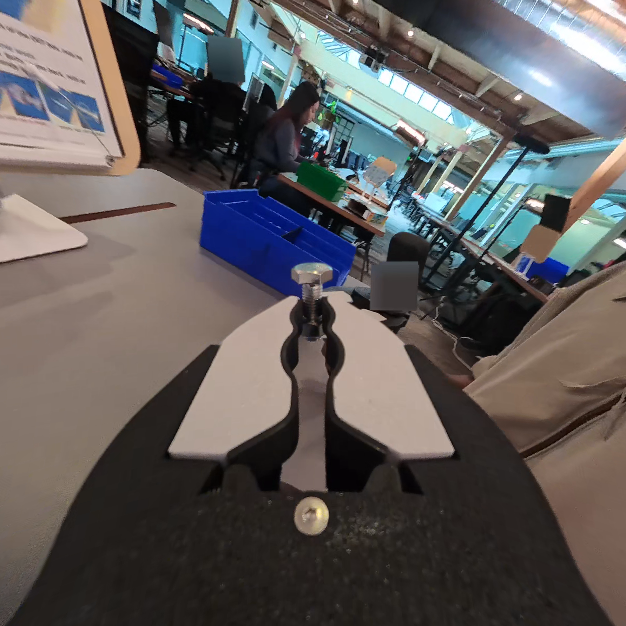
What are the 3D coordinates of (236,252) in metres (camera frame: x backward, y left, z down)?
(-0.542, 0.145, -0.115)

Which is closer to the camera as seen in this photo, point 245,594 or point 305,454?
point 245,594

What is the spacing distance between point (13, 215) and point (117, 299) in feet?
0.656

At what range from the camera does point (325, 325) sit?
124 mm

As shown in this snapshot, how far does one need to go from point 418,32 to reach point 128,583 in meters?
7.167

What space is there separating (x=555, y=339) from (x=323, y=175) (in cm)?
166.1

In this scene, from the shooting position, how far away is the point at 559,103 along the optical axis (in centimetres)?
321.2

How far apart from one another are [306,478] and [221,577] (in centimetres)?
26.9

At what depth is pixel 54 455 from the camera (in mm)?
209

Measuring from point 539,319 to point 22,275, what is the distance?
2.064 feet

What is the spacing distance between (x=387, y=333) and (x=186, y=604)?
0.083 m

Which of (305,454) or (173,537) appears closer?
(173,537)

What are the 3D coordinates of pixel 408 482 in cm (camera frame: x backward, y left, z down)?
(-5.9, -2.0, 3.6)

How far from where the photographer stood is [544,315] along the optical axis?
363 mm

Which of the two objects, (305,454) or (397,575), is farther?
(305,454)

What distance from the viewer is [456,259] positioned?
4769 millimetres

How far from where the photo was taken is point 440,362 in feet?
7.765

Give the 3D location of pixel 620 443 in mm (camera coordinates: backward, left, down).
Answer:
(-219, -244, 104)

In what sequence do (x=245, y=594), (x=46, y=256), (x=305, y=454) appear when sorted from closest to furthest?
(x=245, y=594)
(x=305, y=454)
(x=46, y=256)

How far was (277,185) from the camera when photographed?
88.08 inches

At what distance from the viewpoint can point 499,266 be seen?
95.75 inches

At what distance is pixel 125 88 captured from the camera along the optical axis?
2.279m

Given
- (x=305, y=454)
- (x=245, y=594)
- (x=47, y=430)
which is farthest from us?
(x=305, y=454)
